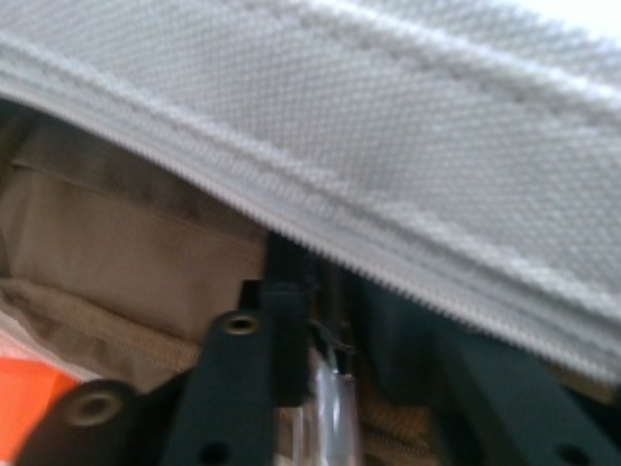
Query: Pixel (363, 309) is how far from the camera?
[A] 8.2 cm [B] 1.7 cm [C] 3.8 cm
Result: [A]
Query: i need the depth for pixel (587, 311)
[A] 11.4 cm [B] 20.0 cm [C] 35.1 cm [D] 6.5 cm
Result: [D]
Query: depth of pixel (45, 150)
[A] 13.1 cm [B] 6.7 cm [C] 25.8 cm
Result: [A]
Query: Pixel (45, 315) — depth?
[A] 7.7 cm [B] 11.7 cm
Result: [B]
Query: Pixel (546, 327) is how far from the camera?
[A] 11.8 cm [B] 6.8 cm
Result: [B]
